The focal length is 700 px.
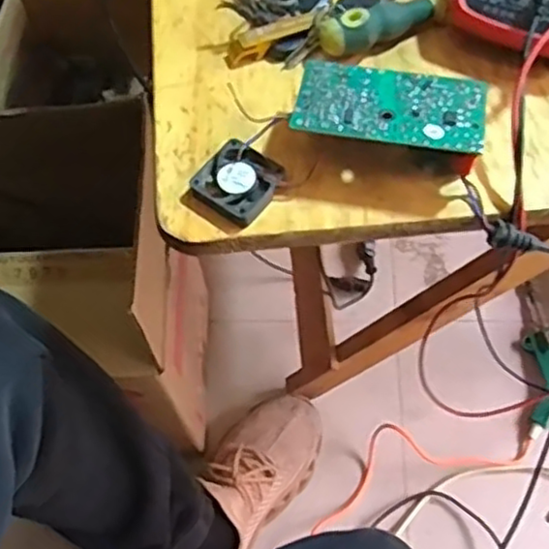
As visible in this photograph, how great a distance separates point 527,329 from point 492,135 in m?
0.59

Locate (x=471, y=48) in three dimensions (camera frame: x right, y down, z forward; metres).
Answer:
(0.122, -0.140, 0.436)

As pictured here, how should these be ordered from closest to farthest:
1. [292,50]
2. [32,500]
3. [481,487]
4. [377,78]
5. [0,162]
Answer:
[377,78]
[292,50]
[32,500]
[0,162]
[481,487]

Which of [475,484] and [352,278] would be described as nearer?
[475,484]

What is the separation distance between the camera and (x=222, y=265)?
3.233 ft

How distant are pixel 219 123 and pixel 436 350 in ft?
1.72

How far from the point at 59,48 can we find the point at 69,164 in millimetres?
465

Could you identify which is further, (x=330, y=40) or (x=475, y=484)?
(x=475, y=484)

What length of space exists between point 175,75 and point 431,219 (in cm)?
18.0

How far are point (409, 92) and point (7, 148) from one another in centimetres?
44.3

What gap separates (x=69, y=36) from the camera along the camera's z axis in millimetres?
1071

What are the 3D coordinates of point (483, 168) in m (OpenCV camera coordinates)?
(0.116, -0.058, 0.387)

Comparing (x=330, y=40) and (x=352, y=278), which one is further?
(x=352, y=278)

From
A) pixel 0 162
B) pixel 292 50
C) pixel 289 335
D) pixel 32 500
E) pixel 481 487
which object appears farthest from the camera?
pixel 289 335

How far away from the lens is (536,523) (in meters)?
0.81

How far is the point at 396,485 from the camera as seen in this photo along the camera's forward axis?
0.83 m

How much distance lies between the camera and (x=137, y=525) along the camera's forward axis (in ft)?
2.06

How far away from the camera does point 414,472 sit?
0.84 meters

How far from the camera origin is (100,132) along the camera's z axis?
25.81 inches

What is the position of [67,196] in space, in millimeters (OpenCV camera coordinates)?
(-212, -80, 731)

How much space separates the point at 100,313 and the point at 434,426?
17.74 inches

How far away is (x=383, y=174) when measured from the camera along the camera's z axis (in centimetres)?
39.2

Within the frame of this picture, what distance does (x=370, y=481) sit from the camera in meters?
0.84
